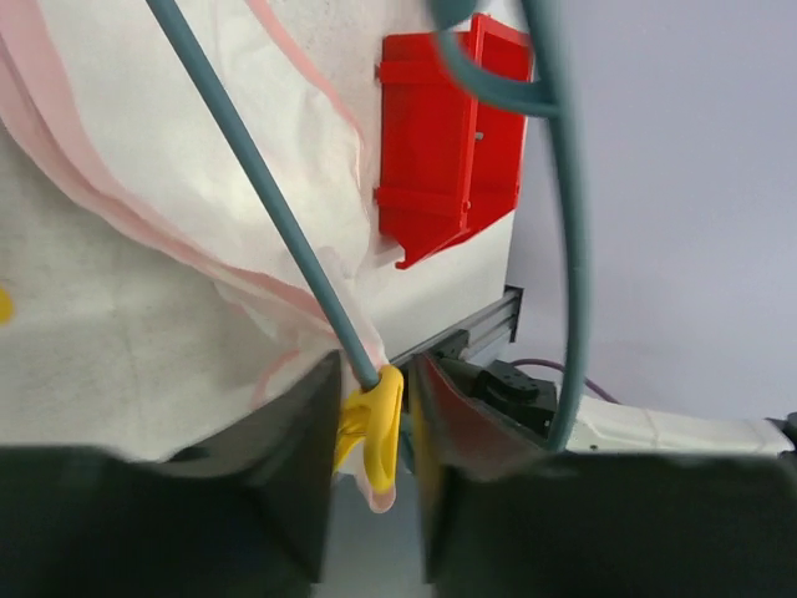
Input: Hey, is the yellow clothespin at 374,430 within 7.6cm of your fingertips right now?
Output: yes
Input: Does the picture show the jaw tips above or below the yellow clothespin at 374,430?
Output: above
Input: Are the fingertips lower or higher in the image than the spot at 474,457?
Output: higher
